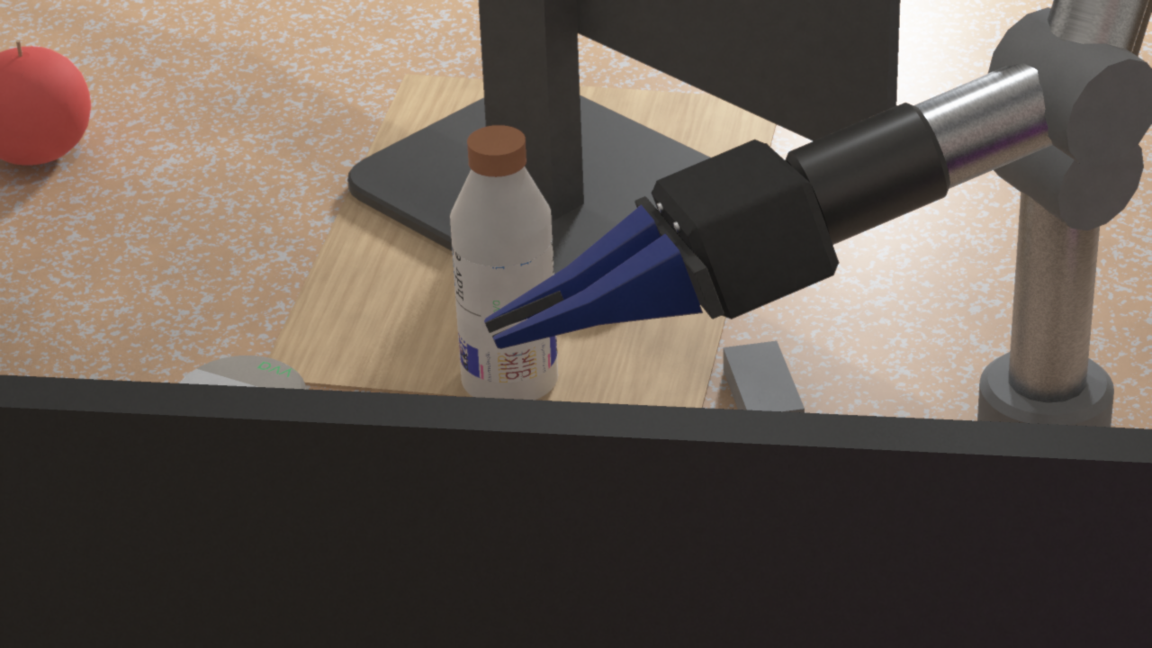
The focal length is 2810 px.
Prompt: Would you say point (x=625, y=490) is behind the bottle located at (x=500, y=265), depth-wise, from the camera's view?
Response: No

Prompt: Depth comparison between point (x=515, y=242) and the monitor located at (x=619, y=157): which is farther?
Response: The monitor located at (x=619, y=157)

Prompt: Find the real distance, not the image one, between point (x=679, y=61) and the block located at (x=760, y=378). Use feet.
Response: ~0.6 feet

